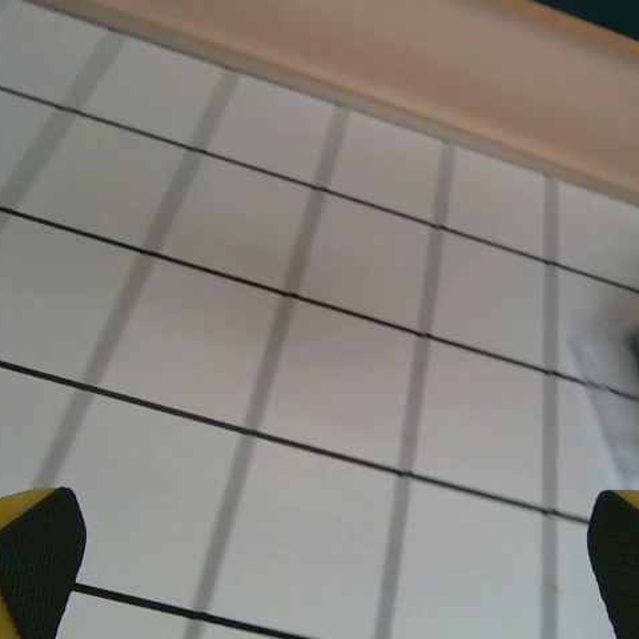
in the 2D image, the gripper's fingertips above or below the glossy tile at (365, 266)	below
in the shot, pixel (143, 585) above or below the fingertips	below
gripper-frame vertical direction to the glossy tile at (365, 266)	down
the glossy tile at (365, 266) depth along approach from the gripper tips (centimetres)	29.9
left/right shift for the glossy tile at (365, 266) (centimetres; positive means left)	-2.4
